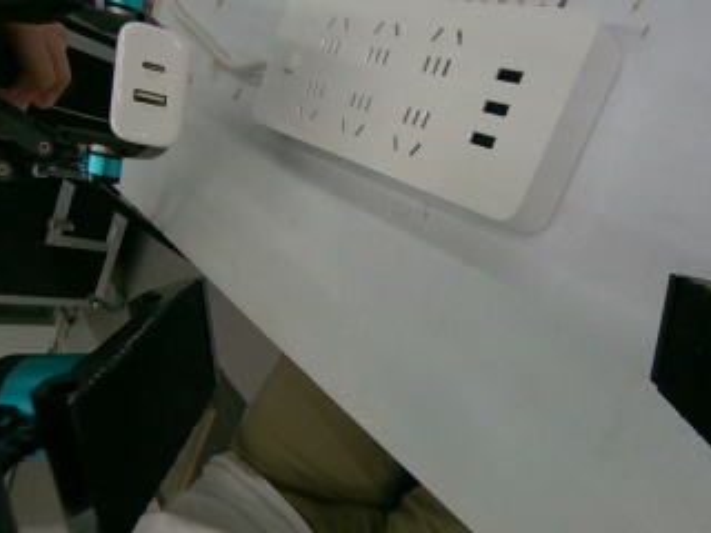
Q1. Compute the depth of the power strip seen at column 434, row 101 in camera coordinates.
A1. The depth is 22.1 cm.

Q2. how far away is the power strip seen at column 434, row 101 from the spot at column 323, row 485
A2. approx 38.6 cm

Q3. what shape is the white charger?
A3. it's a rectangular block with rounded corners.

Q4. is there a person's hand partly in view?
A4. yes, at the top left

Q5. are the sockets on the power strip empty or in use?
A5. all empty

